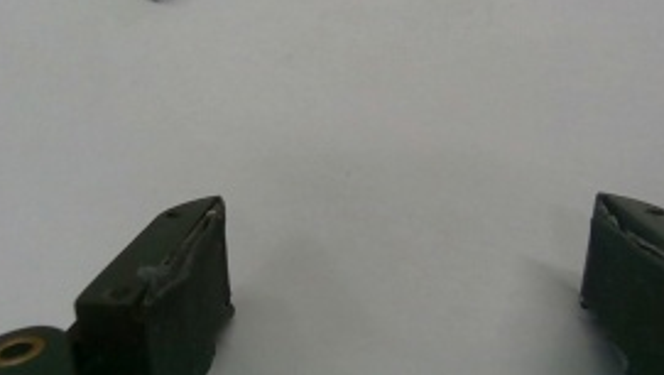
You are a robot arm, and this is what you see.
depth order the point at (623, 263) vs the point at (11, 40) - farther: the point at (11, 40)
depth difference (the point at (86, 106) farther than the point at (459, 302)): 0.041 metres
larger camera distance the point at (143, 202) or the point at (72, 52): the point at (72, 52)
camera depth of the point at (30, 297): 0.116 metres
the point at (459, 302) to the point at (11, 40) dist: 0.160 metres
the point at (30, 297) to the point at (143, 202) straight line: 0.031 metres
